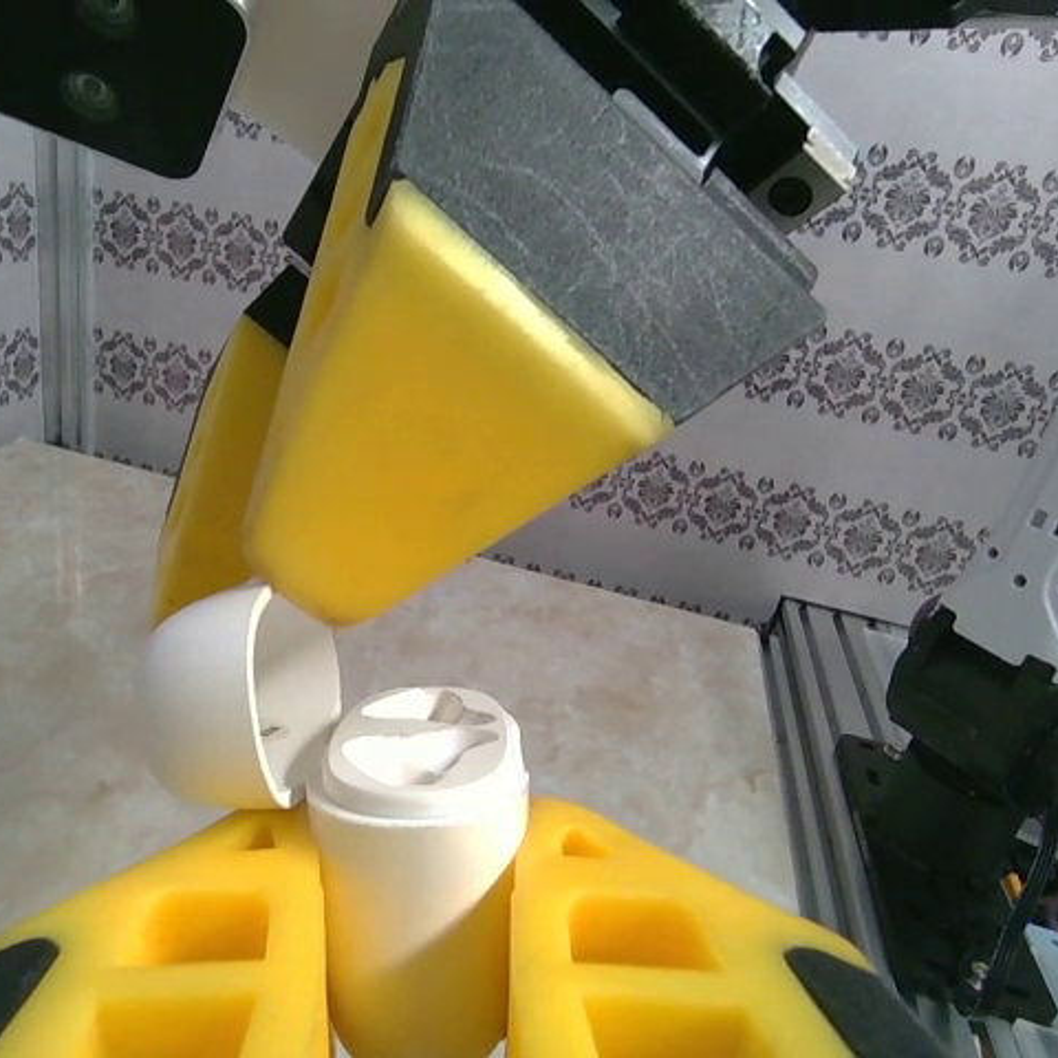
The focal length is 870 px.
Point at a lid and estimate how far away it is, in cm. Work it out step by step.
Pixel: (239, 673)
Edges: (239, 589), (239, 807)
Apparent span = 807 - 589 = 218 px
Real span ≈ 2.0 cm
Depth = focal length × real span / apparent span = 870 × 2.0 / 218 = 8.0 cm
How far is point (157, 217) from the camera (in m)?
0.810
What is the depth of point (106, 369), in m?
0.887
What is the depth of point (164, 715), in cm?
7.8
